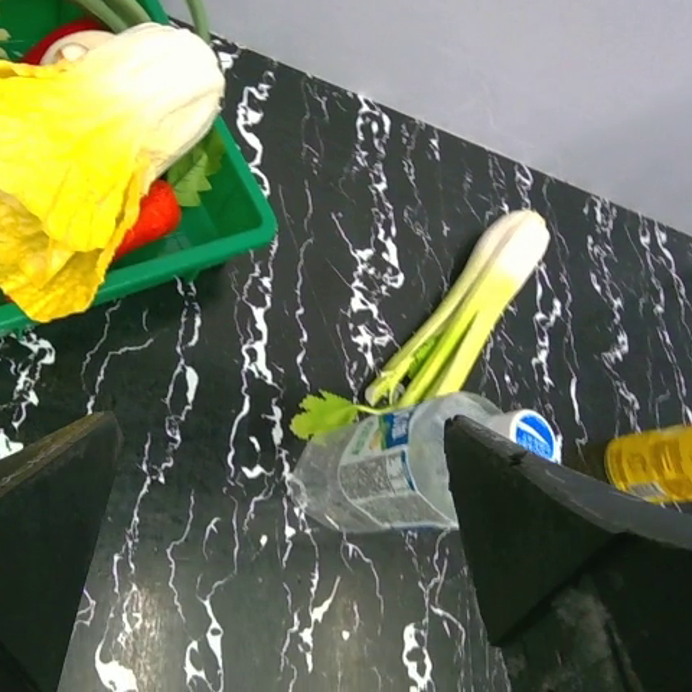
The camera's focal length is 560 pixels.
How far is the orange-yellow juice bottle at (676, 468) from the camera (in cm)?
51.5
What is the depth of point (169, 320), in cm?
41.5
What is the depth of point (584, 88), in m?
0.569
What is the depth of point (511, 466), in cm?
10.5
